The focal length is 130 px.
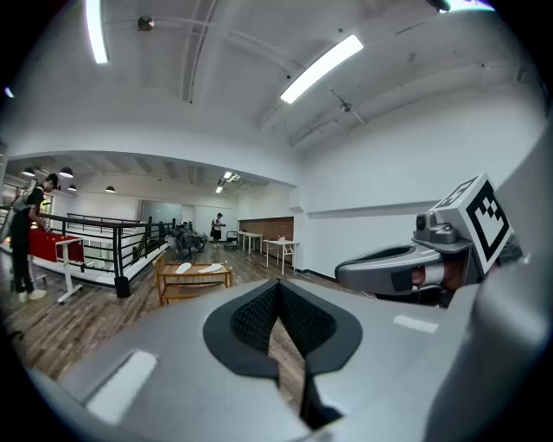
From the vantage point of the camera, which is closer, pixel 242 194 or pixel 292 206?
pixel 292 206

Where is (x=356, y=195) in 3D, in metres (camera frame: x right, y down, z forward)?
(1.365, -0.376, 2.061)

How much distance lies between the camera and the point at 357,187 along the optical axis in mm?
2048

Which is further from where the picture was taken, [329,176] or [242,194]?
[242,194]

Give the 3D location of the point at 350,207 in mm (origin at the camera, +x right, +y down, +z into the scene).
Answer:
(1289, -168, 2152)

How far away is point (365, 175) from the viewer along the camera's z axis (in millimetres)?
1927

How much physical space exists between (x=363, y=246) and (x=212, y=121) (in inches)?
142.38

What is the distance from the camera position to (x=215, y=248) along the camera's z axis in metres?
5.449

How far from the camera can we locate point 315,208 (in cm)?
280.2

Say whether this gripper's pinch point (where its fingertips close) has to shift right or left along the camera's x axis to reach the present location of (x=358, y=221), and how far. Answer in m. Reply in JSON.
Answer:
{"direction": "right", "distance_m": 1.432}

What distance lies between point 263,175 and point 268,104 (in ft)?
4.675

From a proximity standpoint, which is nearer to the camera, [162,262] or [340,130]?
[162,262]

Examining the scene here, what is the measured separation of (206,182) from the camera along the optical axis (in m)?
5.951

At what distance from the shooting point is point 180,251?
3187 mm

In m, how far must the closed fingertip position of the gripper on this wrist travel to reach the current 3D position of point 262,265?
3.643

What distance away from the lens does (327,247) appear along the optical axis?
2620mm

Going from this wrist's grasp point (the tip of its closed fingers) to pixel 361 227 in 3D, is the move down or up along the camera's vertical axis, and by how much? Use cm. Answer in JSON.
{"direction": "down", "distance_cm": 13.2}

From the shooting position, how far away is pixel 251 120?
244.8 cm

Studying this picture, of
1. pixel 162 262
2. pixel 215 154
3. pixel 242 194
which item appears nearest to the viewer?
pixel 162 262

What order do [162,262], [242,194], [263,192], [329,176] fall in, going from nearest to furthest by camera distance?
1. [162,262]
2. [329,176]
3. [263,192]
4. [242,194]

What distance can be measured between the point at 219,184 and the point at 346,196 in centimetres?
485.9

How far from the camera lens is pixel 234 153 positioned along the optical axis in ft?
7.401

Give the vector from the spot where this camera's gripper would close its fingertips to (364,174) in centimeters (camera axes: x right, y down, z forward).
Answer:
(146.4, -77.8, 182.9)

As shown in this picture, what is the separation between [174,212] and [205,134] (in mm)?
5194

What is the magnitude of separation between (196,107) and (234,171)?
1536mm

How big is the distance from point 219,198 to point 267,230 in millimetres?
3309

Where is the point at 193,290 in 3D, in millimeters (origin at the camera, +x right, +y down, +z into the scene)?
(-851, 738, 1066)
